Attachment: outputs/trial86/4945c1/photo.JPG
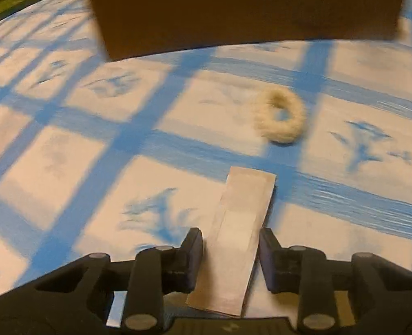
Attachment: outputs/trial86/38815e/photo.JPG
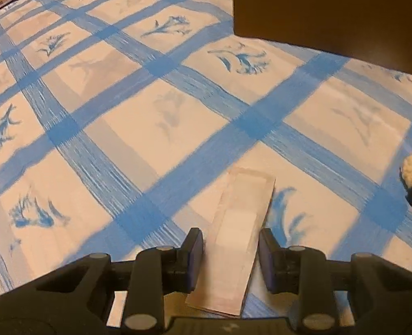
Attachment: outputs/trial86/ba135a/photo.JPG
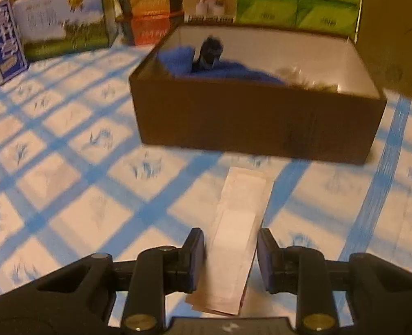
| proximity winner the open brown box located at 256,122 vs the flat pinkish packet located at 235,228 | The flat pinkish packet. |
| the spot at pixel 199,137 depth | 43 centimetres. |
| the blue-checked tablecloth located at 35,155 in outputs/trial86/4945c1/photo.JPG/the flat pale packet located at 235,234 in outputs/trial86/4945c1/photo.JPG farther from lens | The blue-checked tablecloth. |
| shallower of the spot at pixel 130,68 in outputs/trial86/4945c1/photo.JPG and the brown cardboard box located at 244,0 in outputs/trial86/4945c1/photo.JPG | The brown cardboard box located at 244,0 in outputs/trial86/4945c1/photo.JPG. |
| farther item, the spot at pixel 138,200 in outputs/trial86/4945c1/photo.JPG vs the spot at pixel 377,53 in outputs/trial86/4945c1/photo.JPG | The spot at pixel 377,53 in outputs/trial86/4945c1/photo.JPG. |
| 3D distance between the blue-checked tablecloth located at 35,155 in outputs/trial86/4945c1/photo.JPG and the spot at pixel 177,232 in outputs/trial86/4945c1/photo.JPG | 16 centimetres. |
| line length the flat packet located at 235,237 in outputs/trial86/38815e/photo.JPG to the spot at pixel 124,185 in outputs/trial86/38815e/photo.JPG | 9 centimetres. |
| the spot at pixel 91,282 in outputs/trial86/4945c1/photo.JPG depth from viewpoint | 8 centimetres. |
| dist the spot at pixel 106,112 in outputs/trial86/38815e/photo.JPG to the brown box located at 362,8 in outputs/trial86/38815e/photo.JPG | 25 centimetres. |
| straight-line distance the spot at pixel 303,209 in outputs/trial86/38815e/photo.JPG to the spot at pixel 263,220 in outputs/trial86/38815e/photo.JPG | 3 centimetres. |
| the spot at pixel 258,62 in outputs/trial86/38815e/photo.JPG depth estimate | 28 centimetres. |
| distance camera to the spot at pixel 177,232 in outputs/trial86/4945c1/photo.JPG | 19 centimetres. |
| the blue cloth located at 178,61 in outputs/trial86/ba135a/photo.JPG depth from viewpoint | 46 centimetres. |
